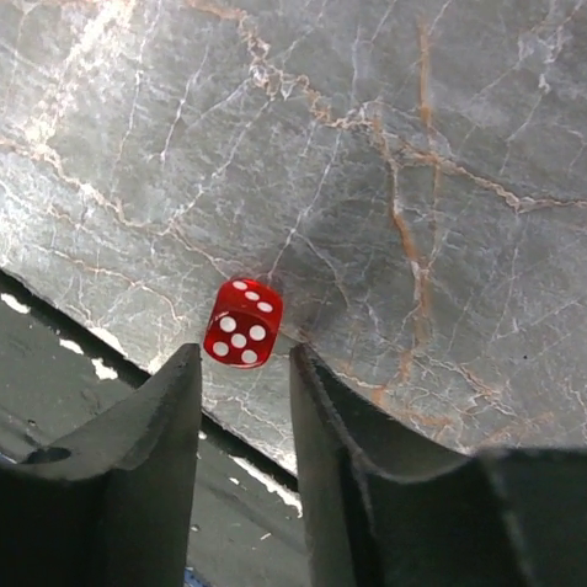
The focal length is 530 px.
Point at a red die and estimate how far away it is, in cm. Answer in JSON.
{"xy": [247, 307], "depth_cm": 13.7}
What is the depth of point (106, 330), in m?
0.159
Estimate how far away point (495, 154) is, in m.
0.124
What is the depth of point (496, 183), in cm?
12.7
